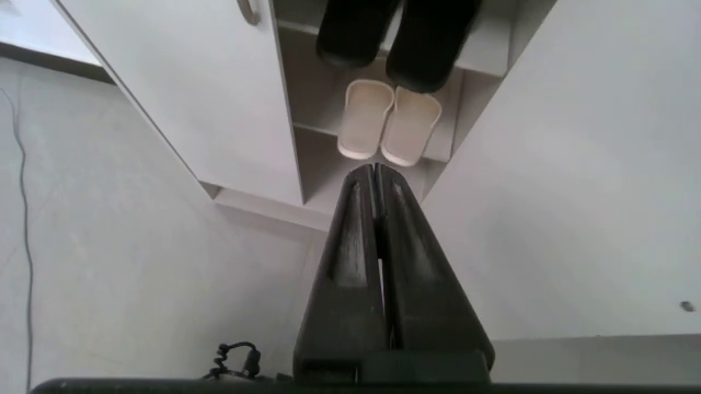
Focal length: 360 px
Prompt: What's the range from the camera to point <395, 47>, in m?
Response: Approximately 0.44m.

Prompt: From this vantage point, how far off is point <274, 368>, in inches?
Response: Approximately 34in.

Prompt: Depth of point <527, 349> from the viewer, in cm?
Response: Approximately 92cm.

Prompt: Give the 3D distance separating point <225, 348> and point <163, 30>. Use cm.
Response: Approximately 76cm.

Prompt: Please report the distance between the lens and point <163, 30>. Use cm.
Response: Approximately 44cm.

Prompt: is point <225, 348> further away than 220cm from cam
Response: No.

